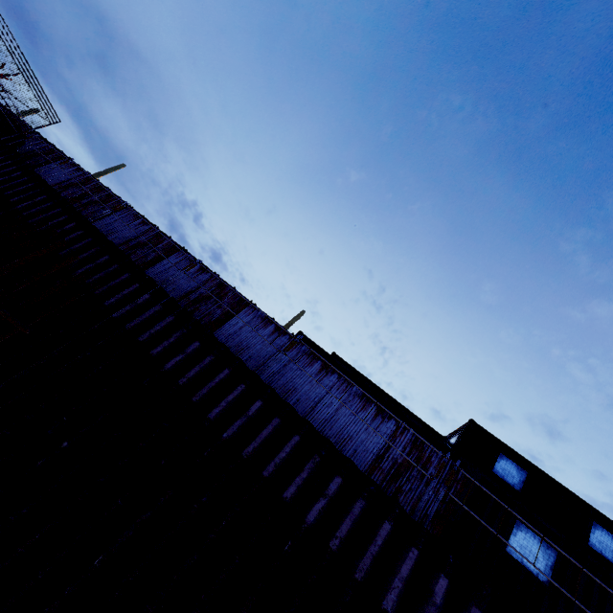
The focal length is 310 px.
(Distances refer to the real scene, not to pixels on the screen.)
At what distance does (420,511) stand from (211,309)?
27.0ft

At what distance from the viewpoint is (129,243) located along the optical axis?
40.1 feet

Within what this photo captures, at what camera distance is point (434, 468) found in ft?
25.4

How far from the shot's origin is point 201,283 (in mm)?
11156

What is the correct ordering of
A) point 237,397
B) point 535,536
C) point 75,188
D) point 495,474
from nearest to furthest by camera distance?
point 237,397 < point 535,536 < point 495,474 < point 75,188

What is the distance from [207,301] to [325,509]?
24.9 ft

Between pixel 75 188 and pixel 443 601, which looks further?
pixel 75 188

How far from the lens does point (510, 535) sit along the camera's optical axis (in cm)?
698

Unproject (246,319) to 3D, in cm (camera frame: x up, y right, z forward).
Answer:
(-43, -201, 1027)

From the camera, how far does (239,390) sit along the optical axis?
623cm

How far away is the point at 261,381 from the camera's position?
21.3 ft

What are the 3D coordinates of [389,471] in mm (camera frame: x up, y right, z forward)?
(-4123, 2067, 7648)

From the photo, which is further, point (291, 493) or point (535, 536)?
point (535, 536)

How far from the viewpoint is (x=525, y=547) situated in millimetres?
6863

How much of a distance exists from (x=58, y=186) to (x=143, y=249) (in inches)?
262

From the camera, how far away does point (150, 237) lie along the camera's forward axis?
12508 millimetres

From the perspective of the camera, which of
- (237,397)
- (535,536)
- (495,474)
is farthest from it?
(495,474)

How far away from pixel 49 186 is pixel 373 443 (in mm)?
13000

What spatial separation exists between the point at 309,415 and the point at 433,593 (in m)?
4.48

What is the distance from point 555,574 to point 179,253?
14.1 meters

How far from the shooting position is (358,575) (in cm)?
458

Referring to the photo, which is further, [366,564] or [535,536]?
[535,536]

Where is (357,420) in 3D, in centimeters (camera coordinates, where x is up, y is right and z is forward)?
(-311, 140, 840)
